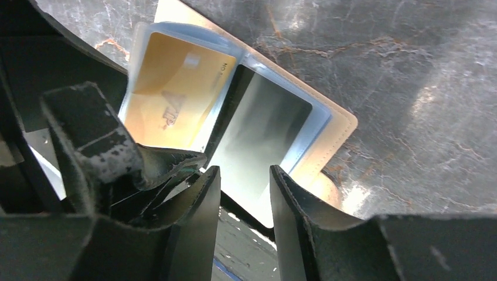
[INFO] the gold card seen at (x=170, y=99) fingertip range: 66 mm
